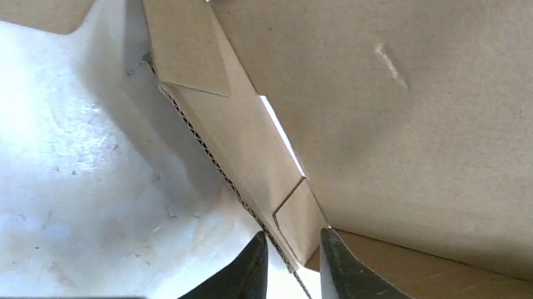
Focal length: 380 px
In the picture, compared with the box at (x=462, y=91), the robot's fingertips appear lower.
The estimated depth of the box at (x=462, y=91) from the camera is 114 millimeters.
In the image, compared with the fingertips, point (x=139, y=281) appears lower.
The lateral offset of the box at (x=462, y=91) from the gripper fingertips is 50 millimeters to the right.
